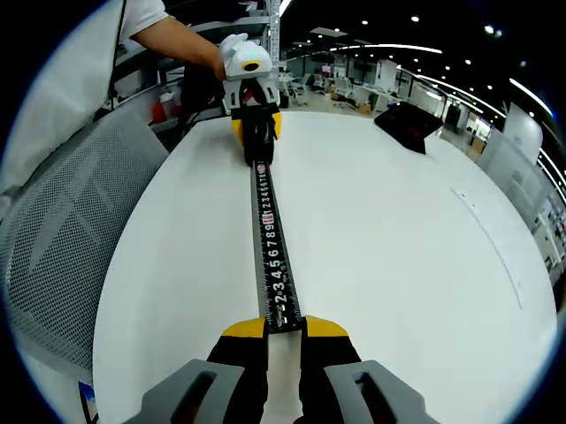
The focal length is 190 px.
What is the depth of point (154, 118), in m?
0.926
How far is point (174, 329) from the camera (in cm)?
11.6
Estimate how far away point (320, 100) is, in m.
3.788
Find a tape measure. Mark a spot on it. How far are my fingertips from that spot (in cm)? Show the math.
Where the fingertips would meet: at (291, 309), depth ≈ 12.5 cm
Tape measure: at (281, 311), depth ≈ 11.7 cm
Forward = object depth - fingertip depth = 11.7 - 12.5 = -0.8 cm
Right of the fingertips ≈ -0.7 cm
Down from the fingertips ≈ -0.3 cm
Distance = √(forward² + right² + down²) = √((-0.8)² + (-0.7)² + (-0.3)²) = 1.1 cm
